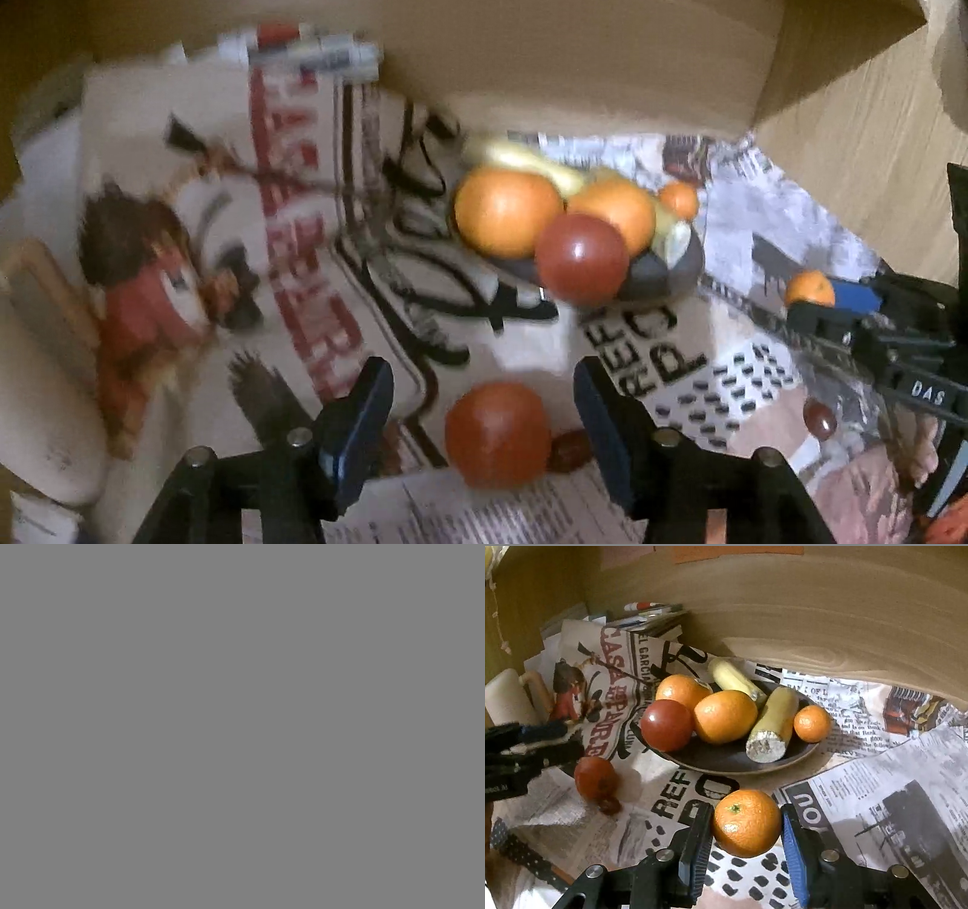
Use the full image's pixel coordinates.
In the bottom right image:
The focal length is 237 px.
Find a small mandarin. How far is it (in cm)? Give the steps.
Location: (811, 723)
Opposite edges: (800, 710), (825, 738)
Size in the image = √((825 - 800)² + (738 - 710)²) = 38 px
Actual size ≈ 3.6 cm
Depth = focal length · actual size / size in the image = 237 · 3.6 / 38 = 22.5 cm
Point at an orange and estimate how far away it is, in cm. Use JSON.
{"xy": [746, 823], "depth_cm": 9.8}
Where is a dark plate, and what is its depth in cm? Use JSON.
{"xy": [782, 756], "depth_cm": 21.9}
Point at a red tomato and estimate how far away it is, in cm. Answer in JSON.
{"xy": [666, 725], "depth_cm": 19.5}
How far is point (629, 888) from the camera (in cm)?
6.1
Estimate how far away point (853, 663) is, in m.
0.30
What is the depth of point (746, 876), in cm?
15.3
